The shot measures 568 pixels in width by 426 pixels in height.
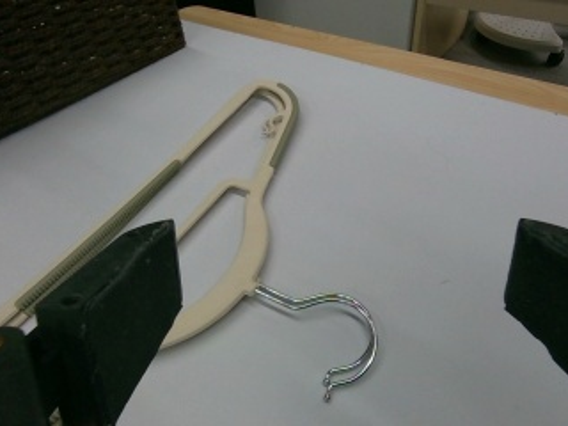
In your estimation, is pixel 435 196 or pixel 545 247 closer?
pixel 545 247

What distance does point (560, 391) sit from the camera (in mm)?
175

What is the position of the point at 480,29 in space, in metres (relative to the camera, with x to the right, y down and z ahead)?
(0.854, -0.800, 1.615)

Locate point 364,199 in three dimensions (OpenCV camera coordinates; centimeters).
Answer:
(5.9, -1.0, 27.8)

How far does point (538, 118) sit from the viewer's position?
32.2cm

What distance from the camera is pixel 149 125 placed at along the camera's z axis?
37.9cm

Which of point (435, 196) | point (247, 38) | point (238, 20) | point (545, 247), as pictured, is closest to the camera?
point (545, 247)

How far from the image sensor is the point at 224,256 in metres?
0.257

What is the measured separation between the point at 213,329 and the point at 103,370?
0.161 meters

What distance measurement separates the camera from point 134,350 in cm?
7.4

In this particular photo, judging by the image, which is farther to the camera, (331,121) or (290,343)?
(331,121)

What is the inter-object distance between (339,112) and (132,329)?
31.9 centimetres

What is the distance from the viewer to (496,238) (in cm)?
24.1

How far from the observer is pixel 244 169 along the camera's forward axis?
0.317 meters

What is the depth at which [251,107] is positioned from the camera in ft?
1.256

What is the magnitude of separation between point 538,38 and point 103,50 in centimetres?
168.5

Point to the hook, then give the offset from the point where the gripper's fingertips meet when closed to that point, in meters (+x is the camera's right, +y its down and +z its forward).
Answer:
(373, 336), offset (0.032, 0.060, 0.093)

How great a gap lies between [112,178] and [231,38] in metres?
0.281
